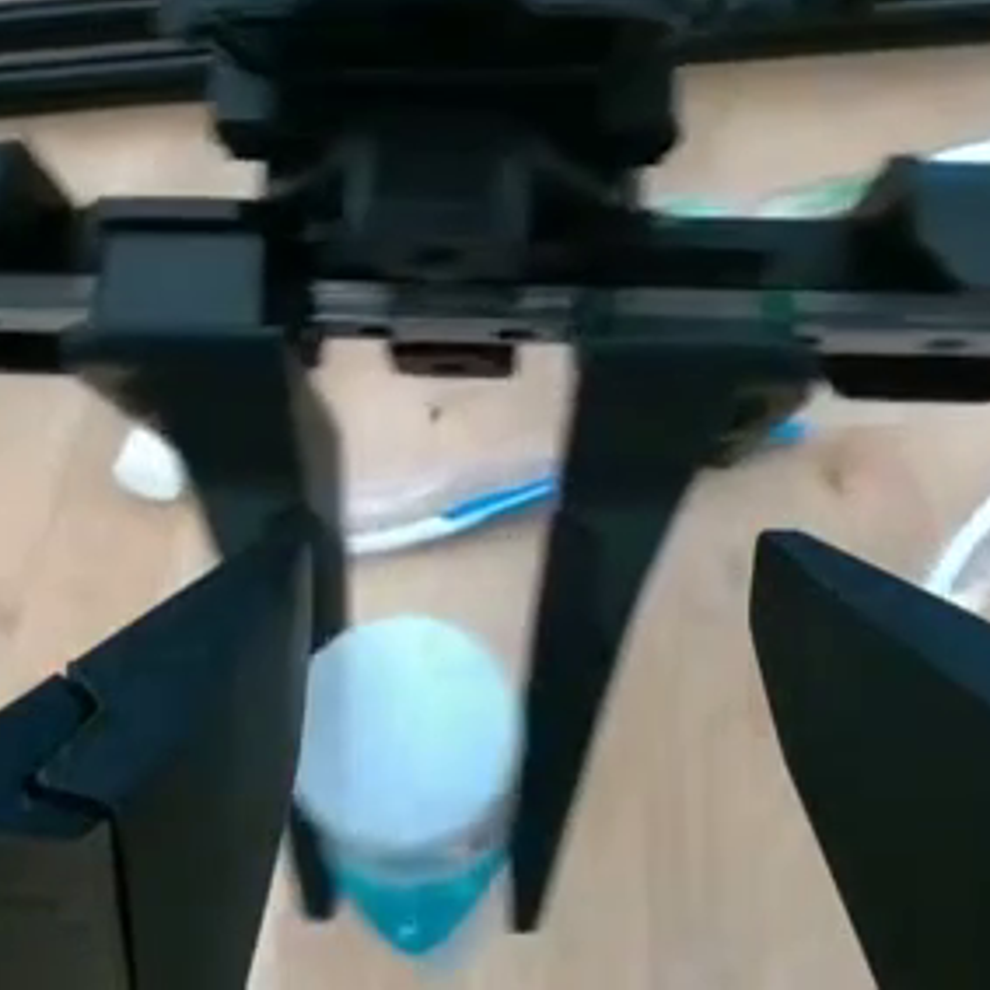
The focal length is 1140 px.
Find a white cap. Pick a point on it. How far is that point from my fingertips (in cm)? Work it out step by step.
Where the fingertips would meet: at (527, 569), depth ≈ 11.0 cm
White cap: at (407, 760), depth ≈ 10.4 cm
Ahead = object depth − fingertip depth = 10.4 − 11.0 = -0.6 cm
Right of the fingertips ≈ -1.1 cm
Down from the fingertips ≈ 1.7 cm
Total distance = √(ahead² + right² + down²) = √((-0.6)² + (-1.1)² + 1.7²) = 2.1 cm
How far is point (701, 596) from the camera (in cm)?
32.9
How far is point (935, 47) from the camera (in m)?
0.481
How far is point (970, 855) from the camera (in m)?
0.072
